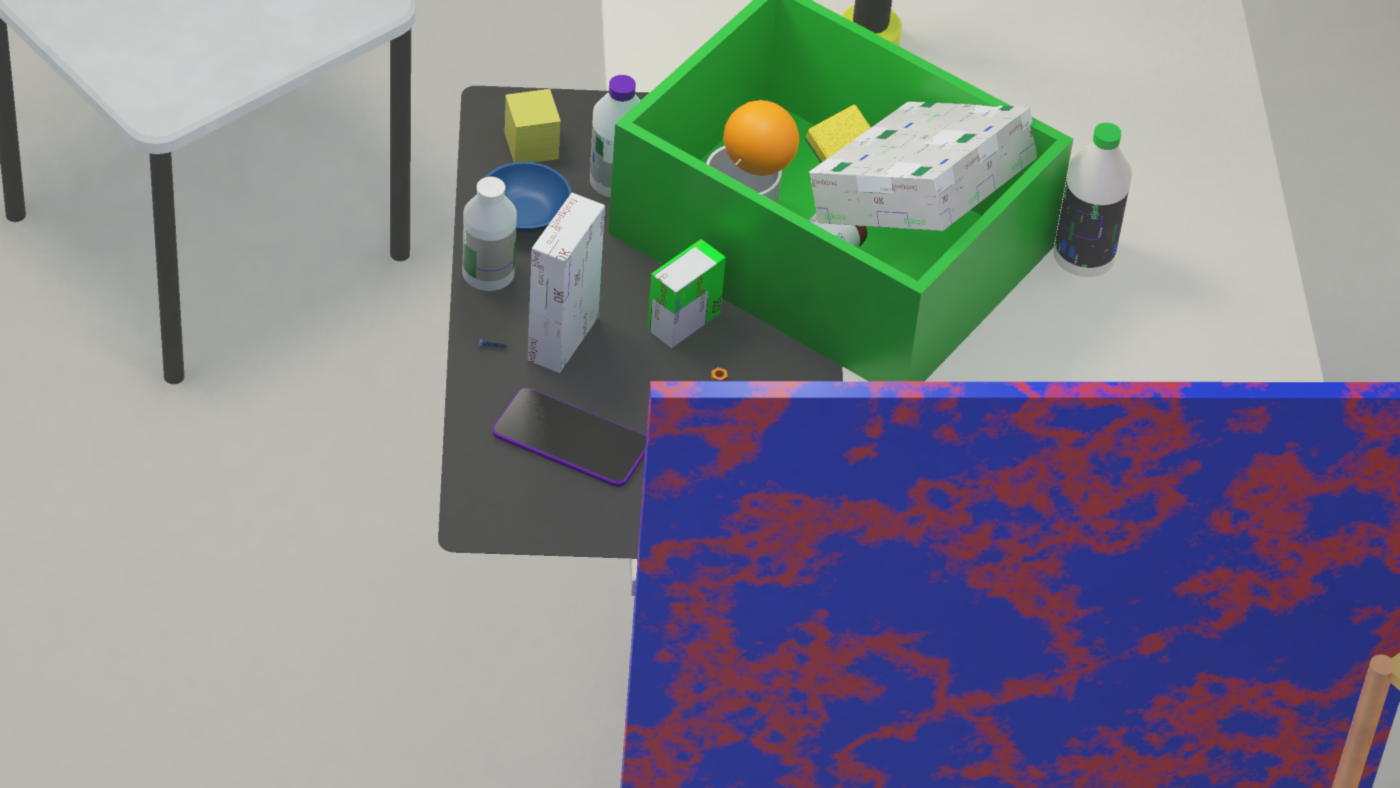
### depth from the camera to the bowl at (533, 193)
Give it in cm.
433 cm

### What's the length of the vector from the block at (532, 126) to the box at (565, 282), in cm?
33 cm

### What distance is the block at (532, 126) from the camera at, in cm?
432 cm

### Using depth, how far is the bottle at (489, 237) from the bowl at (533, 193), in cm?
17 cm

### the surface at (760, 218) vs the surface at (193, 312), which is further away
the surface at (193, 312)

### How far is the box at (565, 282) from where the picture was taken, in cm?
405 cm

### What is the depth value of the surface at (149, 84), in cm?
489 cm

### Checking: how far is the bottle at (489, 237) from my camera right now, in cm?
417 cm

